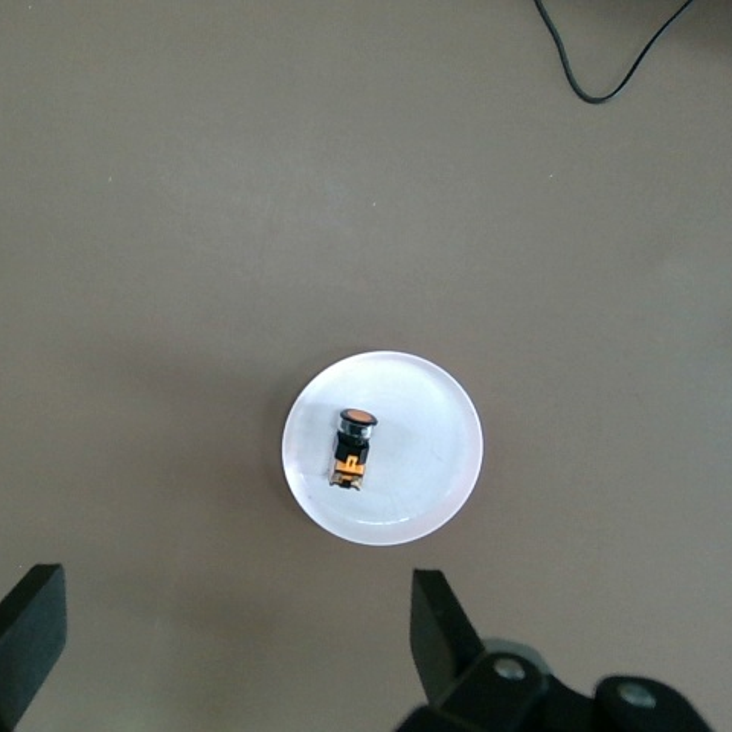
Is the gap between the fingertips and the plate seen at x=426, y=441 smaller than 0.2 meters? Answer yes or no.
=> no
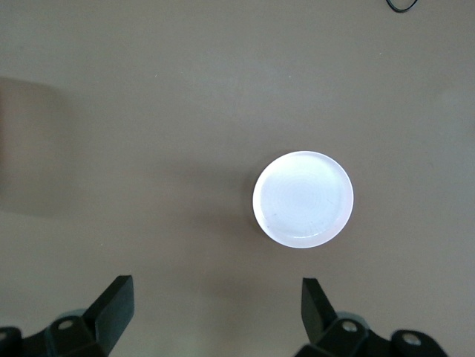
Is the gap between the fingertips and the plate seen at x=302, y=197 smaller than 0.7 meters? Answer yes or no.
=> yes
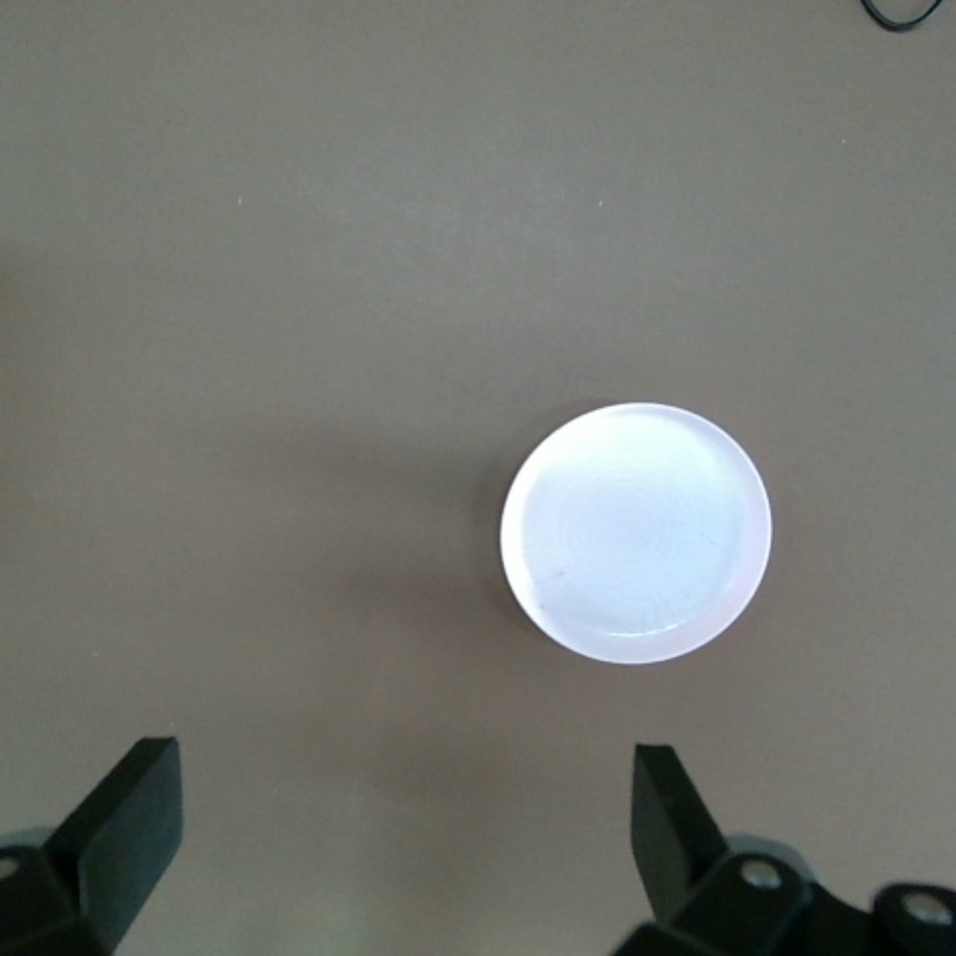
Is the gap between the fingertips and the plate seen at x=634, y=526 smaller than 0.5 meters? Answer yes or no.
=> yes
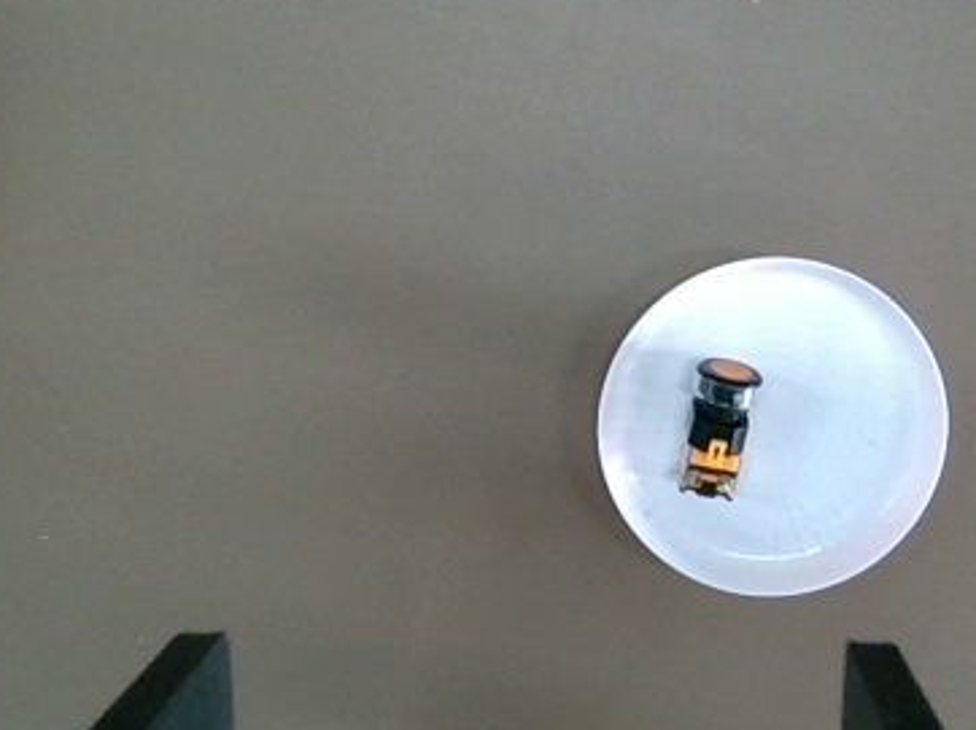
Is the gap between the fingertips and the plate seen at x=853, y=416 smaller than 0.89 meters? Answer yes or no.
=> yes
